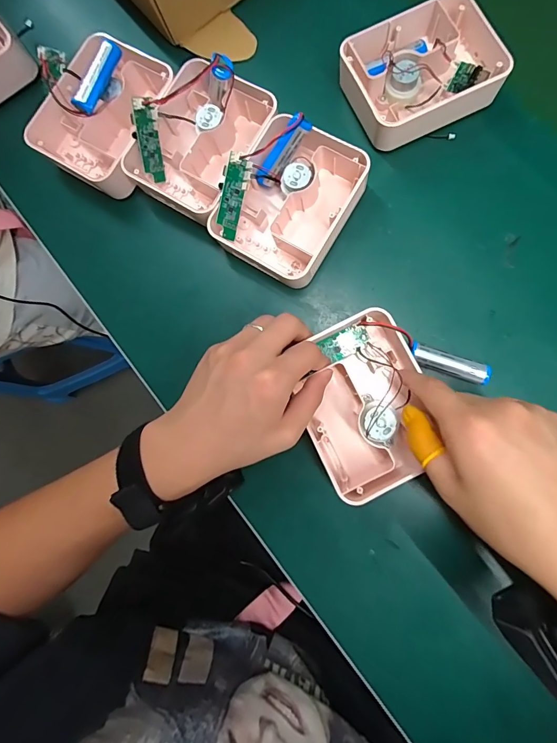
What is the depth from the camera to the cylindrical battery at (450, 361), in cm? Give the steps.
Edge pixels: (411, 352), (490, 378)
Actual span parallel to the image plane ≈ 6.9 cm
Apparent span = √((490 - 411)² + (378 - 352)²) = 83 px
Focal length ≈ 390 px
Distance from the camera = focal length · actual span / apparent span = 390 · 6.9 / 83 = 32.4 cm
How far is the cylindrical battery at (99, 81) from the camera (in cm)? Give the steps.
Edge pixels: (117, 44), (80, 111)
Actual span parallel to the image plane ≈ 7.0 cm
Apparent span = √((117 - 80)² + (111 - 44)²) = 77 px
Distance from the camera = focal length · actual span / apparent span = 390 · 7.0 / 77 = 35.5 cm
